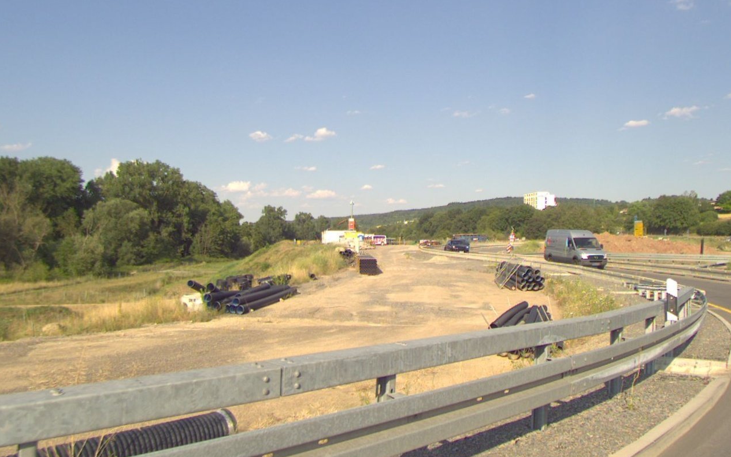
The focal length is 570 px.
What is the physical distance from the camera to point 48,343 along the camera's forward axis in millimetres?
14383

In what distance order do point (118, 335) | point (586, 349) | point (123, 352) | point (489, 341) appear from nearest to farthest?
point (586, 349), point (123, 352), point (489, 341), point (118, 335)

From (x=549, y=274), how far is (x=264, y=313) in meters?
17.3

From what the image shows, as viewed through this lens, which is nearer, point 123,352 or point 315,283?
point 123,352

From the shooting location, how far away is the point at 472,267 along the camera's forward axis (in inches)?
1635

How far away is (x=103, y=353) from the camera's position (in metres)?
12.8

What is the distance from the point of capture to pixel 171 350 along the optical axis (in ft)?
42.9

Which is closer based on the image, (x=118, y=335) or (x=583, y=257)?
(x=118, y=335)

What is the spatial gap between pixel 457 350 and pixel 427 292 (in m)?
14.6

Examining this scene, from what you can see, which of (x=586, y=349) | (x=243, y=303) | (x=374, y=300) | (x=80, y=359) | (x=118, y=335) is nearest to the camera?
(x=586, y=349)

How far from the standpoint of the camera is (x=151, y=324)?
65.6ft

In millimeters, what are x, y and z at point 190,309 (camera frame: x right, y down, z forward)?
(-6963, 3128, 22669)

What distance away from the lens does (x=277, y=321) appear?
20.6m

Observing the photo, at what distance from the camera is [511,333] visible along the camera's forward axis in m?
13.1

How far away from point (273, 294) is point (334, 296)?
9.75 feet

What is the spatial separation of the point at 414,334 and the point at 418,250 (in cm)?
5552

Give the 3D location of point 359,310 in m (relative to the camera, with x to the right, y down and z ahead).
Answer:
(-0.26, 3.14, 22.61)

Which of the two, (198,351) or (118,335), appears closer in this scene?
(198,351)

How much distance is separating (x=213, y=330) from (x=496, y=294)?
46.9ft

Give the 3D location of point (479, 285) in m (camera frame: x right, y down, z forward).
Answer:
(6.15, 2.96, 31.09)

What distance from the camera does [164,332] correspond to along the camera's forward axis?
56.6ft

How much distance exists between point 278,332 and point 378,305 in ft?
24.1

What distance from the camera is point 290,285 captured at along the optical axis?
31238 millimetres
